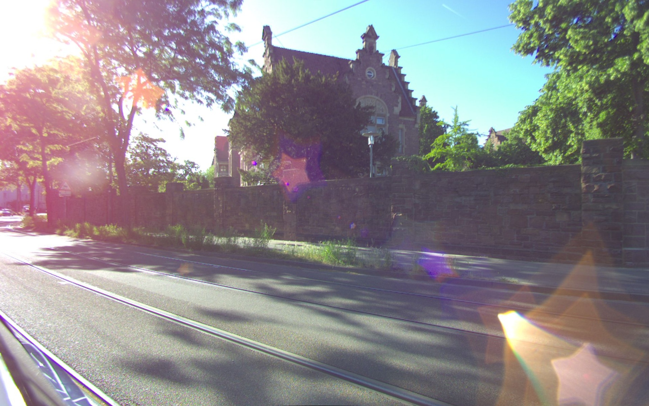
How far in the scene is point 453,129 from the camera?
143ft

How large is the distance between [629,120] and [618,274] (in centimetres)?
1525

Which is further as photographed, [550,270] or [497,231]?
[497,231]

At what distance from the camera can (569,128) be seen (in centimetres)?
1577

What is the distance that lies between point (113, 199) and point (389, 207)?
72.2 feet

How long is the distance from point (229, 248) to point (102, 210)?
62.9 feet

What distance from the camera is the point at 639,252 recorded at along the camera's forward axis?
712 centimetres

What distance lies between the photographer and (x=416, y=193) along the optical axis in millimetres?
10208

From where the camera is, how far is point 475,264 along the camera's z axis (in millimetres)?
7966

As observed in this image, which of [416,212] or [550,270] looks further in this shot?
[416,212]

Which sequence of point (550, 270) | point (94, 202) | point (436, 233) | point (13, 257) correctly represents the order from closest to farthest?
point (550, 270)
point (436, 233)
point (13, 257)
point (94, 202)

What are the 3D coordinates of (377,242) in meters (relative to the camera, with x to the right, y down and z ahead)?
(1.88, 1.27, 10.98)

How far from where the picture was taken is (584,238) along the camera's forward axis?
7745mm

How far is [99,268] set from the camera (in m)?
8.82

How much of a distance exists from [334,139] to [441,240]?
867cm

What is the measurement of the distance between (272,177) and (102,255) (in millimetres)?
11126

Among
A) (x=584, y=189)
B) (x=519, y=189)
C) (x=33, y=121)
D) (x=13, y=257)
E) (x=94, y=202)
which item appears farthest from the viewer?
(x=94, y=202)

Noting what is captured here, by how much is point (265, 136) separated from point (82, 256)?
1231 cm

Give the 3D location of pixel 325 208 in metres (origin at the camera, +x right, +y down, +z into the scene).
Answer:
(0.23, 0.25, 12.37)

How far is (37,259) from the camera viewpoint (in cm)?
1034

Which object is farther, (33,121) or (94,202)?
(94,202)

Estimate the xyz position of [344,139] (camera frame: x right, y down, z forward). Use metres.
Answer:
(1.28, -3.06, 17.01)

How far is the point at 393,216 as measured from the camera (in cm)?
1060
